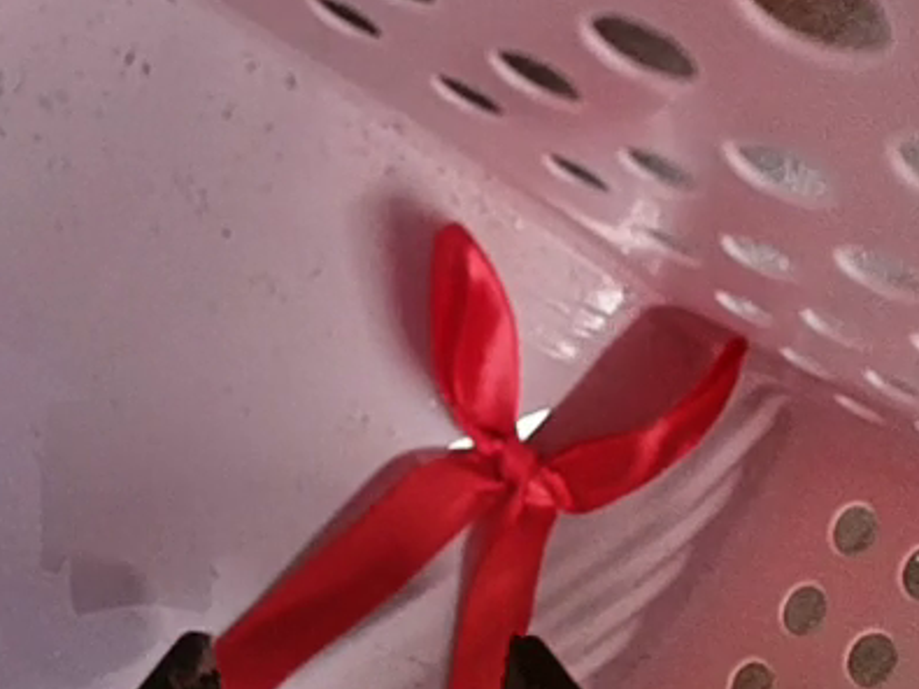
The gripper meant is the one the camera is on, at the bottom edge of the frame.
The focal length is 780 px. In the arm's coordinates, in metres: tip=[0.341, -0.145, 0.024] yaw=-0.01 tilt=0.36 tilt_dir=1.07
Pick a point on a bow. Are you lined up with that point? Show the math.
Bow: at (496, 487)
Spot straight below the gripper: (346, 628)
Offset right in the picture ≈ 0.021 m
Offset up in the picture ≈ 0.021 m
Picture right, in the arm's axes = (cos(yaw), sin(yaw)) = (cos(-0.01), sin(-0.01)) = (1.000, -0.010)
Picture up, in the arm's axes = (-sin(yaw), cos(yaw)) = (0.010, 1.000)
Move = offset right * picture right + offset up * picture up = 0.021 * (1.000, -0.010) + 0.021 * (0.010, 1.000) = (0.021, 0.021) m
Goal = tip + move = (0.341, -0.145) + (0.021, 0.021) = (0.362, -0.124) m
Length of the move = sqrt(0.021^2 + 0.021^2) = 0.030 m
Lined up (within 0.02 m)? 0.030 >= 0.02, so no
